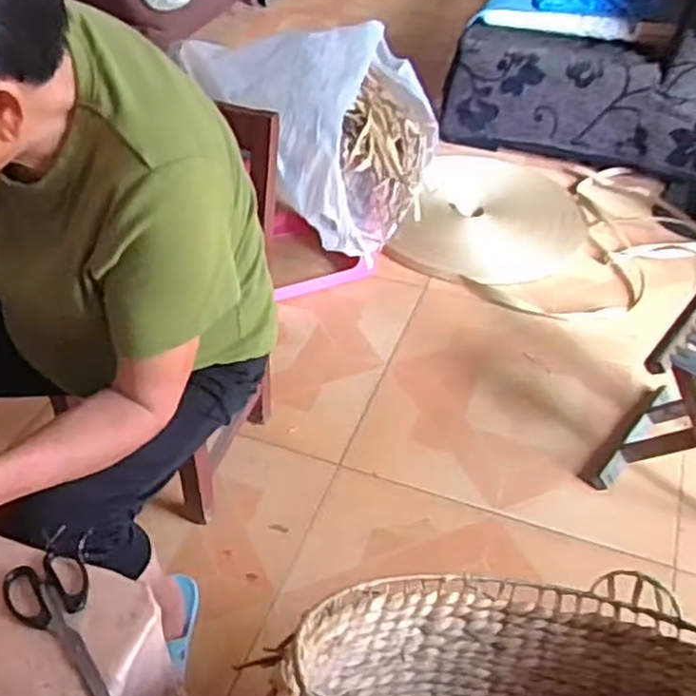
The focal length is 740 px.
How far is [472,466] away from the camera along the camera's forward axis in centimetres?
144.8

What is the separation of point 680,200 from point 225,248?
5.465ft

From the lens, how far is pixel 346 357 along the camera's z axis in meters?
1.600

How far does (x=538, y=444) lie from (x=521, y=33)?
1234 millimetres

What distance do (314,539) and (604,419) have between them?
638mm

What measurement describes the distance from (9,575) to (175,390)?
0.252m

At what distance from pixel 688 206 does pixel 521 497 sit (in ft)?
3.509

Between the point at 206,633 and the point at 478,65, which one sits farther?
the point at 478,65

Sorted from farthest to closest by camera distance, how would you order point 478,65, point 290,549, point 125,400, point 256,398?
point 478,65, point 256,398, point 290,549, point 125,400

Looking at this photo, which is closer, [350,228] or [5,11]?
[5,11]

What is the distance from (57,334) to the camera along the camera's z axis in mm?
839

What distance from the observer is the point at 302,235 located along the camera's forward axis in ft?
6.270

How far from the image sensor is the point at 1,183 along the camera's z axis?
0.735 meters

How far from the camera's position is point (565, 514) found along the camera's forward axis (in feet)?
4.486

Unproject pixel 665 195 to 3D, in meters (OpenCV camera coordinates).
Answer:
(0.852, -0.398, 2.128)

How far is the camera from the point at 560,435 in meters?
1.475

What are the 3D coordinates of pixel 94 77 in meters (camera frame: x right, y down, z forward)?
(-0.226, -0.235, 0.673)

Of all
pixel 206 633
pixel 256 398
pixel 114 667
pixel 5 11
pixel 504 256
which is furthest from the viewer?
pixel 504 256

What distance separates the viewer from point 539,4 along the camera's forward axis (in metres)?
2.178

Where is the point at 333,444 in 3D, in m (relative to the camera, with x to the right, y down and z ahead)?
(-0.031, 0.190, 1.402)

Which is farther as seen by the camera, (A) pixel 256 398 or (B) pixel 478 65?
(B) pixel 478 65

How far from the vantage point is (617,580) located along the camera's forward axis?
0.825 metres

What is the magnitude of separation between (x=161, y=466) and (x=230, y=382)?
155 millimetres
